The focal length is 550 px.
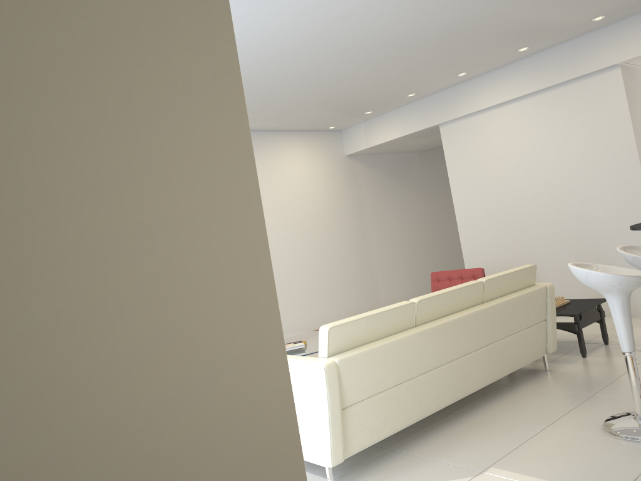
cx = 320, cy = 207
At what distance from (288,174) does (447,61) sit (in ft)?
10.4

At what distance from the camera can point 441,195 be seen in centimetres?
1080

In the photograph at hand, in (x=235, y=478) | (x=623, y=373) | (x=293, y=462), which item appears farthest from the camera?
(x=623, y=373)

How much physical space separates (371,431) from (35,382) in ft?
9.27

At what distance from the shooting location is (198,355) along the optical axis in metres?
0.98

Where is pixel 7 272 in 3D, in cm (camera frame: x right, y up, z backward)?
(-46, -9, -81)

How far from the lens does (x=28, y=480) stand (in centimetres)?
79

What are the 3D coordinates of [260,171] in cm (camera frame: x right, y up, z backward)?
(-89, 53, -820)

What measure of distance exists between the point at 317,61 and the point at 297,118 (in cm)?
241

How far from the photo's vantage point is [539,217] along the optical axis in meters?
6.90

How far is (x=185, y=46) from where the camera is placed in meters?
1.06

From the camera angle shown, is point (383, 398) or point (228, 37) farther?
point (383, 398)

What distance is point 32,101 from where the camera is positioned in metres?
0.87

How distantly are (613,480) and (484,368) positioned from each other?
4.45 ft

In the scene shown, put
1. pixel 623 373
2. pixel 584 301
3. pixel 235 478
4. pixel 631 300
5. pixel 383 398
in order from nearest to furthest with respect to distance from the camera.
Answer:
pixel 235 478
pixel 383 398
pixel 623 373
pixel 584 301
pixel 631 300

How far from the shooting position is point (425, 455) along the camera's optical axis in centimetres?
343

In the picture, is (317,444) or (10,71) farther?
(317,444)

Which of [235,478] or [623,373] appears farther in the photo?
[623,373]

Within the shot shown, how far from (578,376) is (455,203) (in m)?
3.68

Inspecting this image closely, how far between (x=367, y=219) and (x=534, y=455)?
6410mm

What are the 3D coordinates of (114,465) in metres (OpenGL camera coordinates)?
(-0.32, -0.40, -0.87)

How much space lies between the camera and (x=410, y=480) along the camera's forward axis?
3.13 metres

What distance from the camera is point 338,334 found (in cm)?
323
